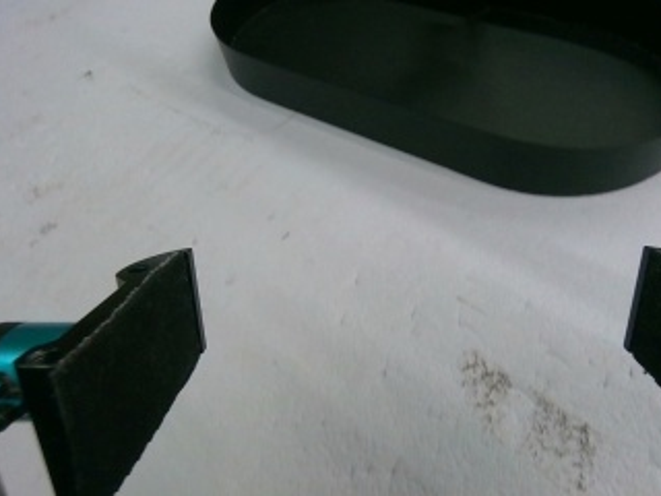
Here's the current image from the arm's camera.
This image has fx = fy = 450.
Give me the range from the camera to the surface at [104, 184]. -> The camera sees the surface at [104, 184] at a depth of 251 millimeters.
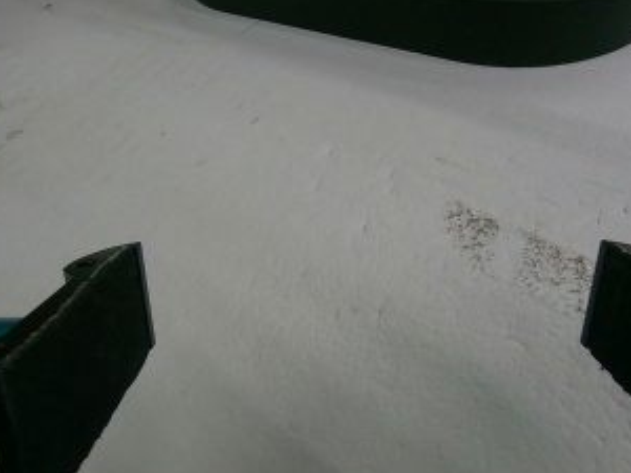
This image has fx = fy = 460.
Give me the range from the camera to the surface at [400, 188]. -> The camera sees the surface at [400, 188] at a depth of 170 millimeters.
